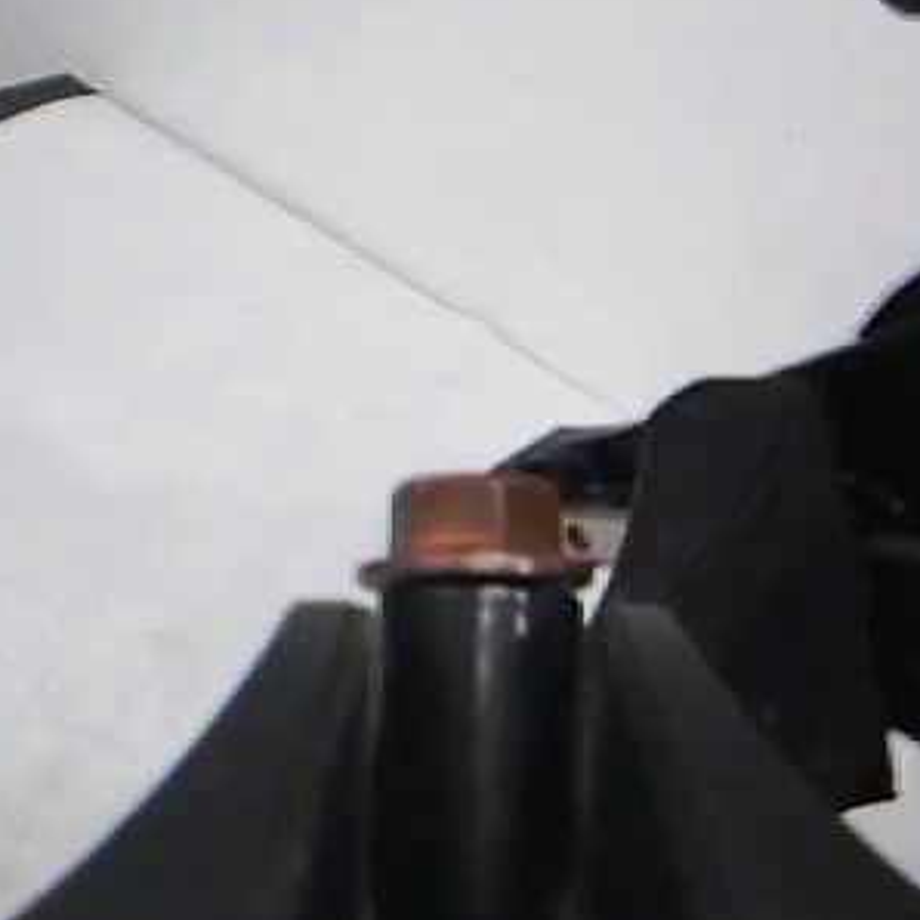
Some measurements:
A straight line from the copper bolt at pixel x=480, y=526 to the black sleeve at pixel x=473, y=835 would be 2.2 cm long.
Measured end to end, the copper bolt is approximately 1.4 cm.
